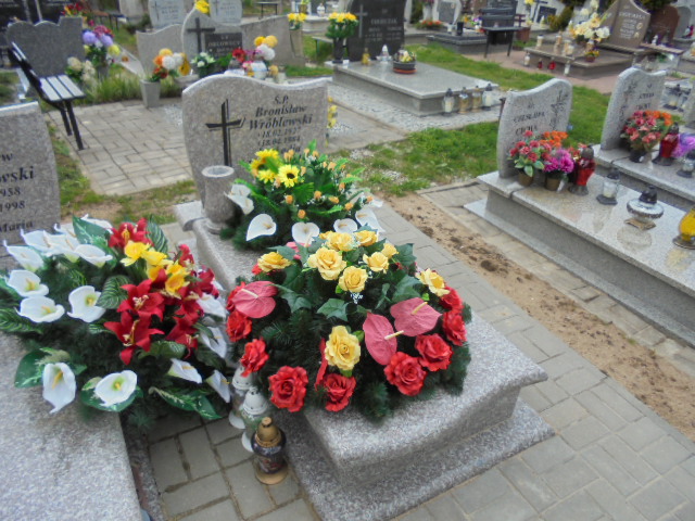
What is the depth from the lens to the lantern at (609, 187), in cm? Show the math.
Opposite edges: (612, 168), (605, 205)
Real size across the line of sight ≈ 23.2 cm
Size in the image = √((612 − 605)² + (205 − 168)²) = 38 px
Focal length ≈ 520 px
Depth = focal length × real size ÷ size in the image = 520 × 23.2 ÷ 38 = 317.5 cm
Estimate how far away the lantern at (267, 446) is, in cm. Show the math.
Opposite edges: (266, 416), (271, 484)
Real size across the line of sight ≈ 23.3 cm
Size in the image = √((271 − 266)² + (484 − 416)²) = 68 px
Depth = focal length × real size ÷ size in the image = 520 × 23.3 ÷ 68 = 178.2 cm
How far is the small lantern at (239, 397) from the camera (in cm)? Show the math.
Opposite edges: (242, 367), (235, 428)
Real size across the line of sight ≈ 22.2 cm
Size in the image = √((242 − 235)² + (428 − 367)²) = 61 px
Depth = focal length × real size ÷ size in the image = 520 × 22.2 ÷ 61 = 189.2 cm
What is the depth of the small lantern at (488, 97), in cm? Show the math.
Opposite edges: (487, 82), (487, 109)
Real size across the line of sight ≈ 31.7 cm
Size in the image = 109 − 82 = 27 px
Depth = focal length × real size ÷ size in the image = 520 × 31.7 ÷ 27 = 610.5 cm
